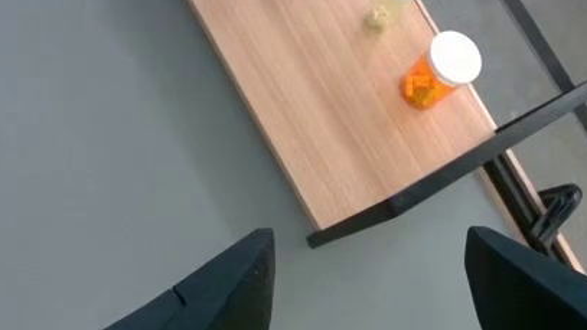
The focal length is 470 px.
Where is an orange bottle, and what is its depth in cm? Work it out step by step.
Pixel: (444, 69)
Edges: (416, 107), (469, 39)
Size in the image = √((469 − 416)² + (107 − 39)²) = 86 px
Real size ≈ 7.2 cm
Distance from the camera = focal length × real size / size in the image = 470 × 7.2 / 86 = 39.3 cm
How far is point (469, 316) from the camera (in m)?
0.433
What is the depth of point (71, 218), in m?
0.358
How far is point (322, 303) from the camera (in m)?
0.399
